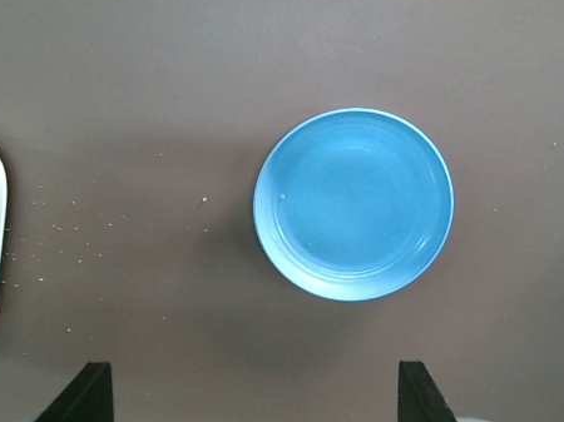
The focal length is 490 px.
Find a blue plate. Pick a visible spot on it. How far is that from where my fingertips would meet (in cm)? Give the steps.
Where the fingertips would meet: at (257, 371), depth: about 16.4 cm
Blue plate: at (354, 198), depth: about 49.9 cm
Ahead = object depth - fingertip depth = 49.9 - 16.4 = 33.5 cm
Right of the fingertips: about 7.8 cm
Down from the fingertips: about -5.2 cm
Distance = sqrt(ahead^2 + right^2 + down^2) = sqrt(33.5^2 + 7.8^2 + (-5.2)^2) = 34.8 cm
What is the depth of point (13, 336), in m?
0.532
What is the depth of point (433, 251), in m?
0.495
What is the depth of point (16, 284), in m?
0.518
